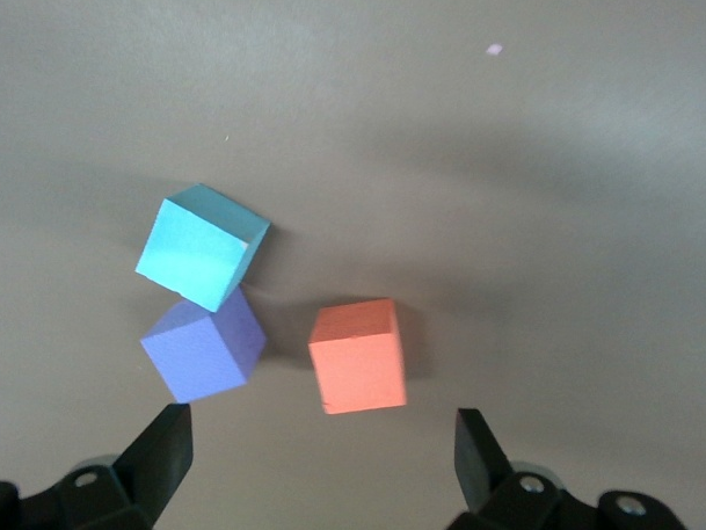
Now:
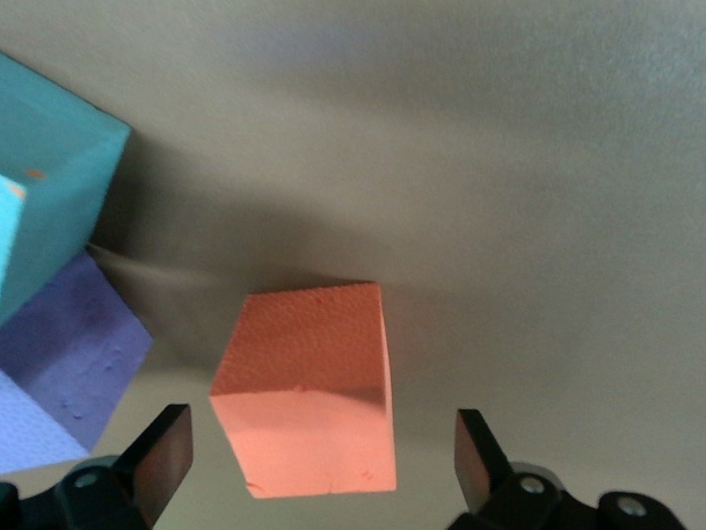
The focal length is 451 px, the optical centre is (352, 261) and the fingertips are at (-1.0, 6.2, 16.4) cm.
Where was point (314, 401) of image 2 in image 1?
[360, 344]
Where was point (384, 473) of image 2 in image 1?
[396, 392]
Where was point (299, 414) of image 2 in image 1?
[353, 352]
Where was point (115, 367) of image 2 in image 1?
[252, 346]
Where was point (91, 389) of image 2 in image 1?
[244, 352]
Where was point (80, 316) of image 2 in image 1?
[238, 316]
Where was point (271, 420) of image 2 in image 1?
[339, 357]
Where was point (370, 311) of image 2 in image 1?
[386, 308]
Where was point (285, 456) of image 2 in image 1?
[345, 381]
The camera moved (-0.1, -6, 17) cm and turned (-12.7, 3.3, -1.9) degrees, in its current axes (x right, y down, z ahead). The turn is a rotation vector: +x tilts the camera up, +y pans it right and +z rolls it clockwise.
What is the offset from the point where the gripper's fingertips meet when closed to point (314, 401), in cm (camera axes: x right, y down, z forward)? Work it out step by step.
Match in image 1: (360, 344)
Lens distortion: small
With the camera's turn undone = (360, 344) rotated by (12.7, -3.3, 1.9) degrees = (333, 243)
Disparity in y = 243 − 401 = -158 px
Pixels from centre = 243 − 261 = -18 px
Depth = (focal length × move down − pixels from centre × move ahead) ÷ disparity = (451 × (-6) − (-18) × 17) ÷ (-158) = (-2706 − (-306)) ÷ (-158) = -2400 ÷ (-158) = 15.2 cm
Right of the camera = (x − centre x) × depth ÷ focal length = (314 − 352) × 15.2 ÷ 451 = -1.3 cm
Down from the camera = (y − centre y) × depth ÷ focal length = (401 − 261) × 15.2 ÷ 451 = 4.7 cm
Offset = (right, down, depth) − fingertips = (-1.3, 4.7, 15.2) − (-1.0, 6.2, 16.4) = (-0.3, -1.5, -1.2) cm
If I closed now, would that point be between the fingertips? maybe
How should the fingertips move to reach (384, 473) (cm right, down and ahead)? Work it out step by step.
Match in image 1: (396, 392)
Lens distortion: small
With the camera's turn undone = (396, 392) rotated by (12.7, -3.3, 1.9) degrees = (366, 289)
Disparity in y = 289 − 473 = -184 px
Pixels from centre = 289 − 261 = 28 px
Depth = (focal length × move down − pixels from centre × move ahead) ÷ disparity = (451 × (-6) − 28 × 17) ÷ (-184) = (-2706 − 476) ÷ (-184) = -3182 ÷ (-184) = 17.3 cm
Right of the camera = (x − centre x) × depth ÷ focal length = (384 − 352) × 17.3 ÷ 451 = 1.2 cm
Down from the camera = (y − centre y) × depth ÷ focal length = (473 − 261) × 17.3 ÷ 451 = 8.1 cm
Offset = (right, down, depth) − fingertips = (1.2, 8.1, 17.3) − (-1.0, 6.2, 16.4) = (2.2, 1.9, 0.9) cm
If I closed now, would that point be between the fingertips? no
